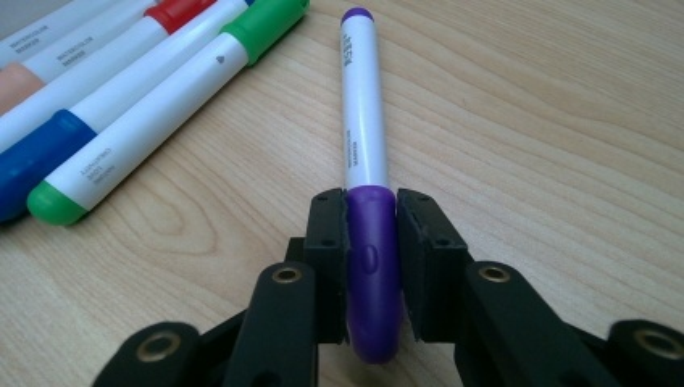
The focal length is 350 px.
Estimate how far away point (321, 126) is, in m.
0.136
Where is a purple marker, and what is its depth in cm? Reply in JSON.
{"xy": [373, 274], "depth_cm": 8.3}
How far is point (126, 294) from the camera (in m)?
0.105
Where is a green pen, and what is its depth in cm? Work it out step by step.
Pixel: (81, 181)
Edges: (155, 89), (182, 121)
Size in the image = sqrt((182 - 155)**2 + (121 - 89)**2) = 42 px
True size ~ 1.4 cm
Distance from the camera = focal length * true size / size in the image = 350 * 1.4 / 42 = 11.7 cm
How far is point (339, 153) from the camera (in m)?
0.130
